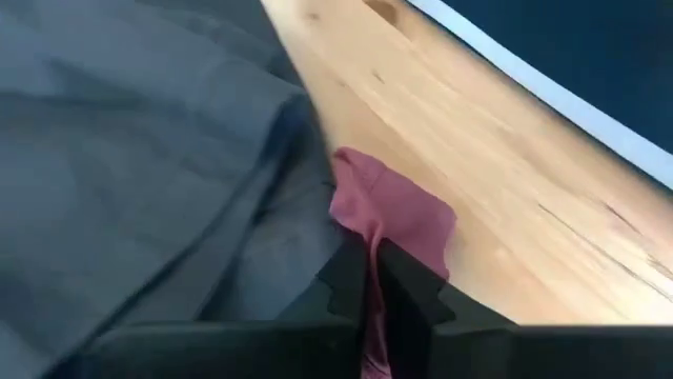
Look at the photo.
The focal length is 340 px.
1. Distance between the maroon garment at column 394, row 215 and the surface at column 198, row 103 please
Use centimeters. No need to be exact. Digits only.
9
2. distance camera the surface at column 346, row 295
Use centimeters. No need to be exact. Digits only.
7
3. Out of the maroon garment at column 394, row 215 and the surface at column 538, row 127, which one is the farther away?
surface at column 538, row 127
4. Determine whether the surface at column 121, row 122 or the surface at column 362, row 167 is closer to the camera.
surface at column 362, row 167
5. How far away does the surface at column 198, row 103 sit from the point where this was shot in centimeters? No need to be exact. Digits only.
14
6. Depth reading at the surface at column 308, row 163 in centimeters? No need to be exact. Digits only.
16
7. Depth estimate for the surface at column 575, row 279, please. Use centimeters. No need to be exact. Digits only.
14
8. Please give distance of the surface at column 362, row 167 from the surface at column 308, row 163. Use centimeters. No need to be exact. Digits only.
4
